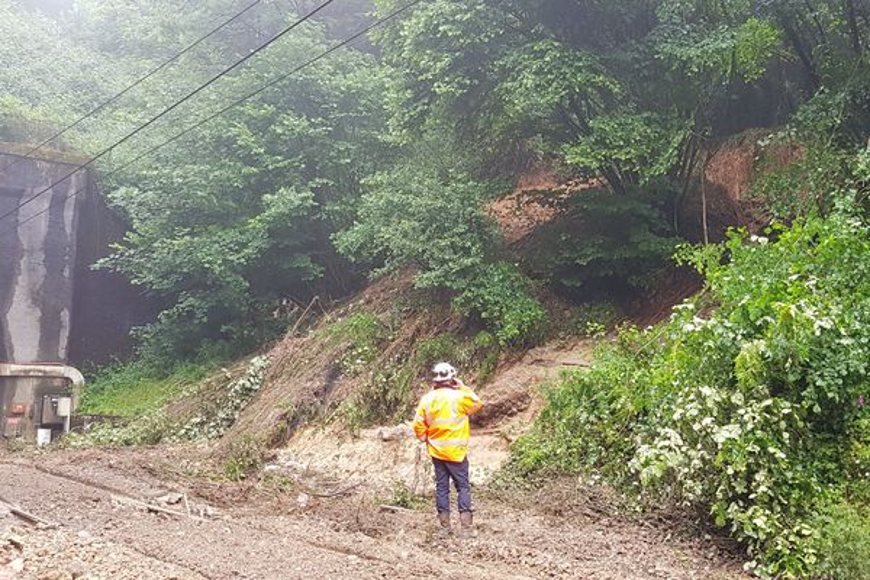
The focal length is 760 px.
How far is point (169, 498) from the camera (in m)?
9.172
